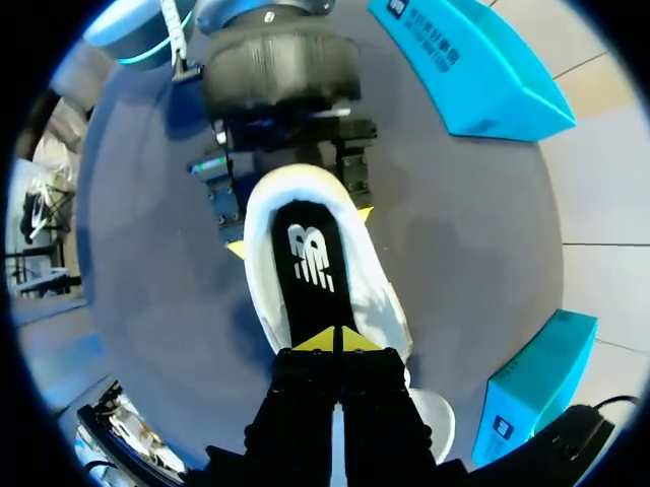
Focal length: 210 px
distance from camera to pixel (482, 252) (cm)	24.9
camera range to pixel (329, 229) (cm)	16.4
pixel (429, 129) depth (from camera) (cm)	23.5
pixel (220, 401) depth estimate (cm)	19.5
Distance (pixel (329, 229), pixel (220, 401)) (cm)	26.2
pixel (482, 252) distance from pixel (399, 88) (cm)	25.7
